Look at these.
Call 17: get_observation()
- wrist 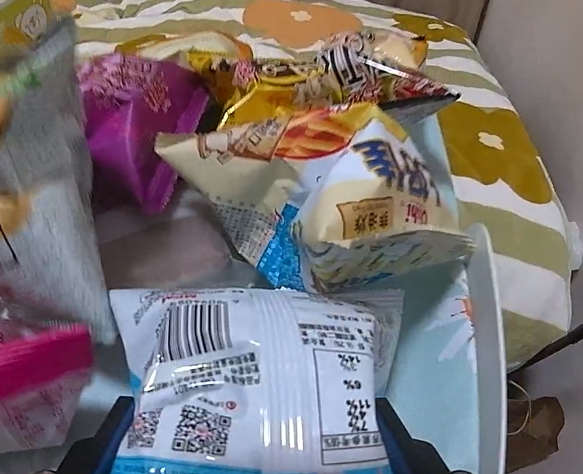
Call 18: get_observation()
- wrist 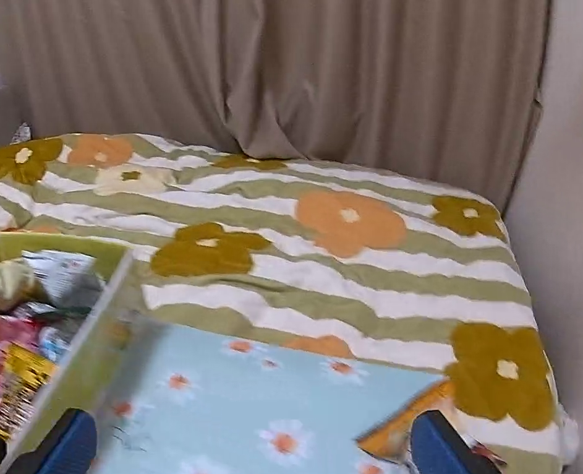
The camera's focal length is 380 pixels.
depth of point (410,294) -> 0.815 m
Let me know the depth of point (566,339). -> 0.763 m
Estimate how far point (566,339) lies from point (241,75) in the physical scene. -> 1.216 m
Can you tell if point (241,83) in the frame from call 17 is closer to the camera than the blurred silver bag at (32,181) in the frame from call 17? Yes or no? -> No
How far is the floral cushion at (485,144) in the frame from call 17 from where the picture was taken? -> 0.584 m
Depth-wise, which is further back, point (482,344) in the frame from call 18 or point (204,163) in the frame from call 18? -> Point (204,163) in the frame from call 18
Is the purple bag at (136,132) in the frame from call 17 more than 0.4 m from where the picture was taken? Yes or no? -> No
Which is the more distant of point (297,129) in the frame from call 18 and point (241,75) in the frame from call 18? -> Point (297,129) in the frame from call 18
